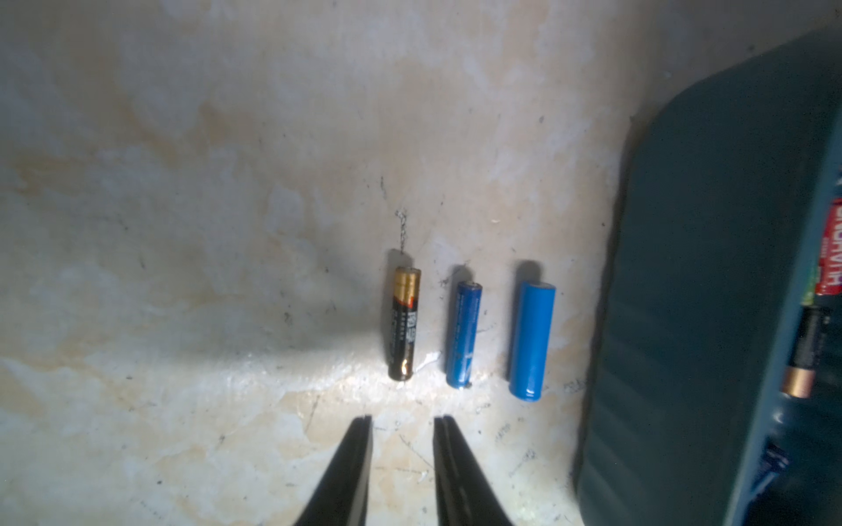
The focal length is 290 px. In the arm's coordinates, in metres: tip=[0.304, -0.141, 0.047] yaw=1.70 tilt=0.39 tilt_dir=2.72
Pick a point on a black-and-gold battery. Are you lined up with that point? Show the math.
Black-and-gold battery: at (408, 276)
Spot straight below the gripper: (399, 386)
Offset right in the image ≈ 0.004 m
Offset up in the image ≈ 0.043 m
Image right, in the arm's axes = (cos(yaw), sin(yaw)) = (cos(1.70), sin(1.70)) = (-0.129, 0.992)
Image up, in the arm's axes = (-sin(yaw), cos(yaw)) = (-0.992, -0.129)
Move = offset right × image right + offset up × image up = 0.004 × (-0.129, 0.992) + 0.043 × (-0.992, -0.129) = (-0.043, -0.002) m
New position = tip + move = (0.304, -0.141) + (-0.043, -0.002) = (0.261, -0.143) m
Length of the move = √((-0.043)² + (-0.002)²) = 0.043 m
Lined up (within 0.02 m)? 0.043 ≥ 0.02, so no
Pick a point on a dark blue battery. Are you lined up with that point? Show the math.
Dark blue battery: at (469, 291)
Spot straight below the gripper: (399, 386)
Offset right in the image ≈ 0.029 m
Offset up in the image ≈ 0.037 m
Image right, in the arm's axes = (cos(yaw), sin(yaw)) = (cos(1.70), sin(1.70)) = (-0.129, 0.992)
Image up, in the arm's axes = (-sin(yaw), cos(yaw)) = (-0.992, -0.129)
Move = offset right × image right + offset up × image up = 0.029 × (-0.129, 0.992) + 0.037 × (-0.992, -0.129) = (-0.040, 0.024) m
New position = tip + move = (0.304, -0.141) + (-0.040, 0.024) = (0.264, -0.117) m
Length of the move = √((-0.040)² + 0.024²) = 0.047 m
Lined up (within 0.02 m)? 0.047 ≥ 0.02, so no
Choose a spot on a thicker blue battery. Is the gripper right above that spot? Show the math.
Thicker blue battery: at (530, 344)
Spot straight below the gripper: (399, 386)
Offset right in the image ≈ 0.056 m
Offset up in the image ≈ 0.014 m
Image right, in the arm's axes = (cos(yaw), sin(yaw)) = (cos(1.70), sin(1.70)) = (-0.129, 0.992)
Image up, in the arm's axes = (-sin(yaw), cos(yaw)) = (-0.992, -0.129)
Move = offset right × image right + offset up × image up = 0.056 × (-0.129, 0.992) + 0.014 × (-0.992, -0.129) = (-0.021, 0.054) m
New position = tip + move = (0.304, -0.141) + (-0.021, 0.054) = (0.283, -0.087) m
Length of the move = √((-0.021)² + 0.054²) = 0.058 m
Lined up (within 0.02 m)? 0.058 ≥ 0.02, so no
